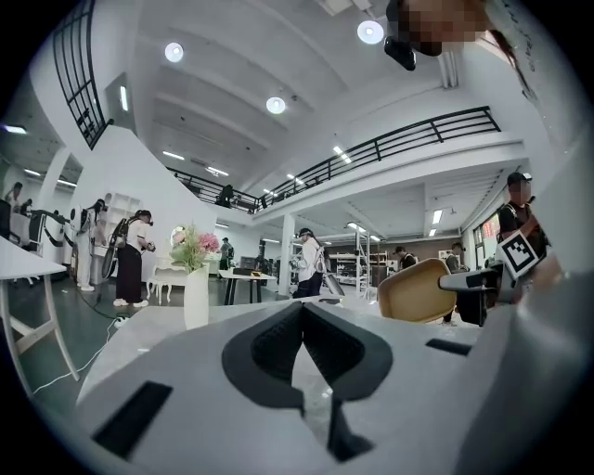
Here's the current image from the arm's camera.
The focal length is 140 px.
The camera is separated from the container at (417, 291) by 23 centimetres.
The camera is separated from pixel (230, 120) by 360 centimetres.
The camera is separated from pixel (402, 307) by 24 centimetres.
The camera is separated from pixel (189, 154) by 425 centimetres.
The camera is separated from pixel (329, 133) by 362 centimetres.
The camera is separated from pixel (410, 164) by 183 centimetres.
